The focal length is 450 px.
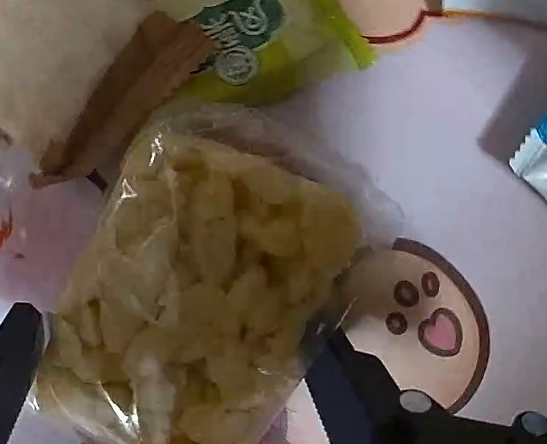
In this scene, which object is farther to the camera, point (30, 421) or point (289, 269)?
point (30, 421)

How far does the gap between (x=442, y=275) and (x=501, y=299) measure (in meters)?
0.025

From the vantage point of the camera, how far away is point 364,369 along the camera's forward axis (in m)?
0.094

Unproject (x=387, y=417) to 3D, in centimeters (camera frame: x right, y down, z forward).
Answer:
(2.3, 3.7, 7.8)

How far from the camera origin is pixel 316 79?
12.5 centimetres

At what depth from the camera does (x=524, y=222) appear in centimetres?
13.5

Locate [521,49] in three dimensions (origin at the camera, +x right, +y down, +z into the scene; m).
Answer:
(0.093, -0.058, 0.136)

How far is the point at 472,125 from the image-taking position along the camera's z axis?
0.134 meters

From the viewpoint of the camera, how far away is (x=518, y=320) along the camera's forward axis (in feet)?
0.444

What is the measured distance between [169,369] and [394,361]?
0.072m

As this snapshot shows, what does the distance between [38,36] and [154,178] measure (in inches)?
2.15

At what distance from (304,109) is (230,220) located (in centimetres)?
5.0

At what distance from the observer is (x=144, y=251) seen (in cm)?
9.7

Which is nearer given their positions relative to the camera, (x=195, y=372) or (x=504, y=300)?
(x=195, y=372)

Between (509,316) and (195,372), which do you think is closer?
(195,372)

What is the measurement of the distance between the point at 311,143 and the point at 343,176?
0.013m

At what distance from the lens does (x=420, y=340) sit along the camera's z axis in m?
0.133

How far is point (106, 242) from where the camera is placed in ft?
0.323

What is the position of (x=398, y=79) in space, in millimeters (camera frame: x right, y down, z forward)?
(41, -43, 133)

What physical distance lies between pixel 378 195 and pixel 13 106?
109 millimetres

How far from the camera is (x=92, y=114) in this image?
0.106 m
